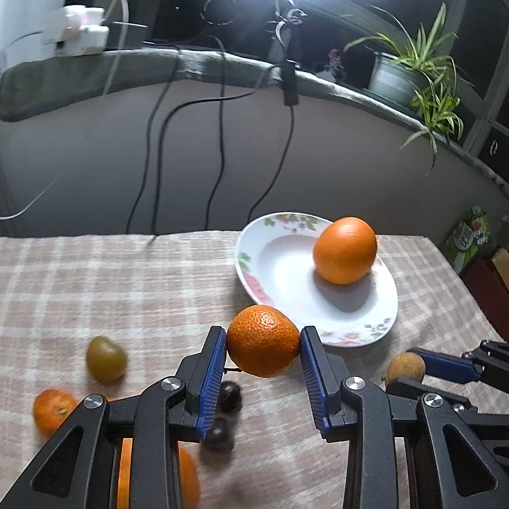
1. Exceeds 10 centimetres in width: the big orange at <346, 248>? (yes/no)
no
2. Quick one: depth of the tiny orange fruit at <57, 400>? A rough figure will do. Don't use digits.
eleven centimetres
